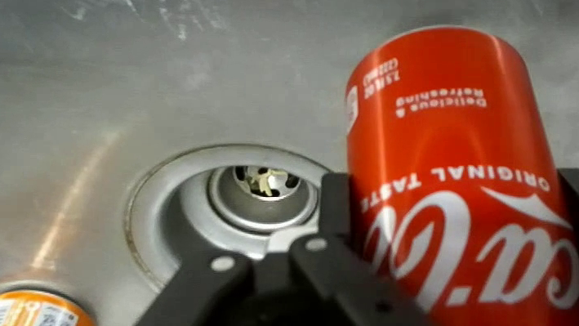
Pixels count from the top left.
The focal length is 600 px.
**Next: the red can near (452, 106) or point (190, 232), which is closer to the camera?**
the red can near (452, 106)

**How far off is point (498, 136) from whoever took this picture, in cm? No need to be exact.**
14 centimetres

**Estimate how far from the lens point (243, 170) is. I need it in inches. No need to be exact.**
11 inches

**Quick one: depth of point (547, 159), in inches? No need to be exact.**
6 inches

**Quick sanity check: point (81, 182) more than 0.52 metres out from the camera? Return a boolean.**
false

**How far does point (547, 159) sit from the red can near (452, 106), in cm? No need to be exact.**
3 centimetres

